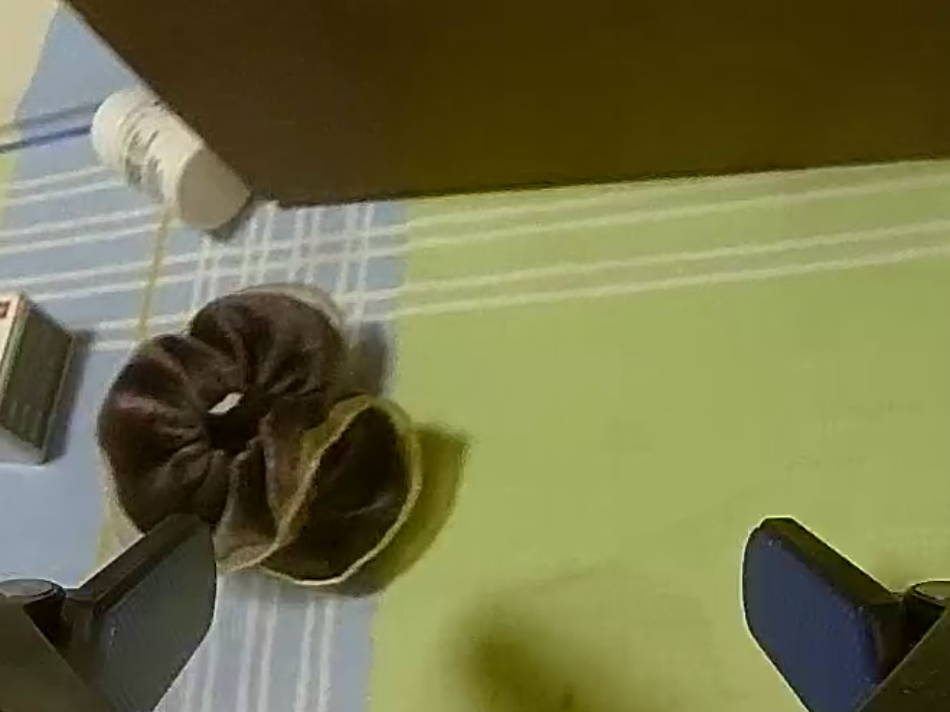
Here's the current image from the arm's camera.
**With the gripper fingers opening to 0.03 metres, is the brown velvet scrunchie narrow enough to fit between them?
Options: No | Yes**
No

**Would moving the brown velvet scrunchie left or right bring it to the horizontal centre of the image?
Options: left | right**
right

